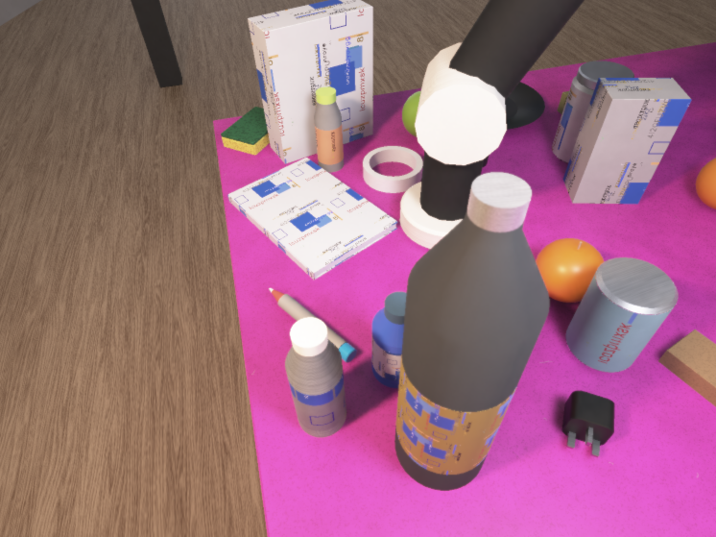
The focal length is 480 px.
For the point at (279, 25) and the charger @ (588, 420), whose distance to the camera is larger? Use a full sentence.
As for the point at (279, 25) and the charger @ (588, 420), the farther away is the point at (279, 25).
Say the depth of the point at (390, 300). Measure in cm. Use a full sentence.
The distance from the camera to the point at (390, 300) is 45.3 cm.
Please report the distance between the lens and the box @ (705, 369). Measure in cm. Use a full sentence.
The box @ (705, 369) sits 49.4 cm from the camera.
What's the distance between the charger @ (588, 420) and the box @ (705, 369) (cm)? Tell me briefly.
Straight-line distance, the charger @ (588, 420) to the box @ (705, 369): 15.9 cm.
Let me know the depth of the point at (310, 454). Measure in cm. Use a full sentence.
From the look of it, the point at (310, 454) is 46.5 cm from the camera.
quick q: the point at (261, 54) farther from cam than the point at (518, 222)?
Yep.
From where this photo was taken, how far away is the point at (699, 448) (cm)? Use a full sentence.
In this image, the depth of the point at (699, 448) is roughly 46.2 cm.
